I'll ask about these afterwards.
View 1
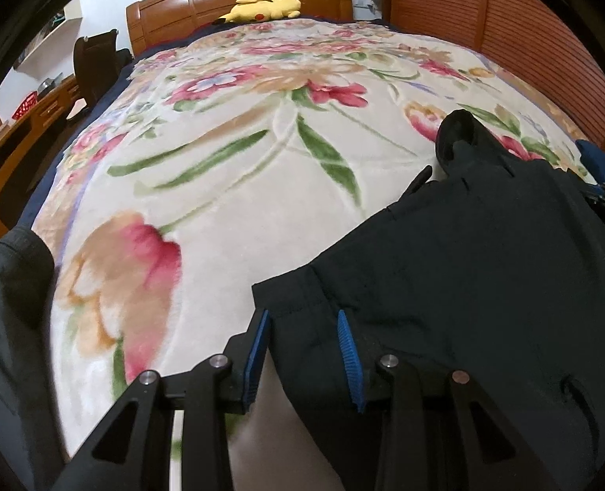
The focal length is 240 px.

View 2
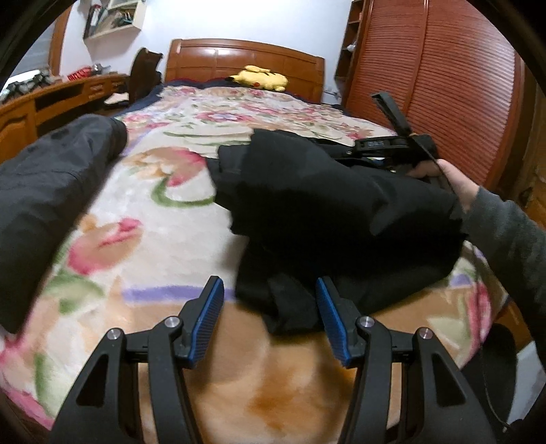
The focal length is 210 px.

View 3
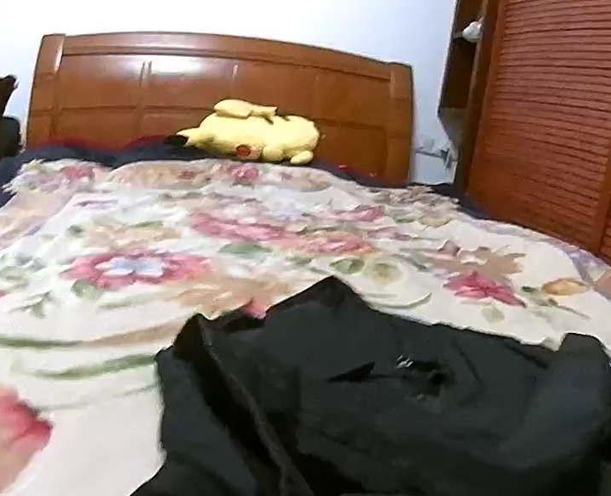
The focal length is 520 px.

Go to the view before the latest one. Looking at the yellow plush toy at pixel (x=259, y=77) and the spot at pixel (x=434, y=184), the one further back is the yellow plush toy at pixel (x=259, y=77).
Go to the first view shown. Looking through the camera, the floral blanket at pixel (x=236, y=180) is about 19 cm away.
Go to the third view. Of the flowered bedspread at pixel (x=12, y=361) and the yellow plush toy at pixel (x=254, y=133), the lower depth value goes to the flowered bedspread.
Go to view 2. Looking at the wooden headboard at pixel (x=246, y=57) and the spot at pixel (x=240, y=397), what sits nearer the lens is the spot at pixel (x=240, y=397).
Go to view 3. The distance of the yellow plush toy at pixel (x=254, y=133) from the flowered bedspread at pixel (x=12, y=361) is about 139 cm.
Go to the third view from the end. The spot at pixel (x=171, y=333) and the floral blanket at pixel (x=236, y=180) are 13 cm apart.
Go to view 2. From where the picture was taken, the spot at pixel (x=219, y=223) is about 21 cm away.
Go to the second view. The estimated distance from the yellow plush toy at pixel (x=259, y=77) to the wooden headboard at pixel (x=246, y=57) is 32 cm.
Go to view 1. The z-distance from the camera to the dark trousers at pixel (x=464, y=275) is 12 cm.
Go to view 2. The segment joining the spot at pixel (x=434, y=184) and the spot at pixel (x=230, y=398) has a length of 33 cm.
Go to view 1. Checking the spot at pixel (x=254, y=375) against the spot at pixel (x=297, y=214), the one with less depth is the spot at pixel (x=254, y=375).
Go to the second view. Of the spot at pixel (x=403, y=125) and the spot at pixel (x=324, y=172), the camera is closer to the spot at pixel (x=324, y=172).
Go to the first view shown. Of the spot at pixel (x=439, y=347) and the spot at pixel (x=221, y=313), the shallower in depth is the spot at pixel (x=439, y=347).
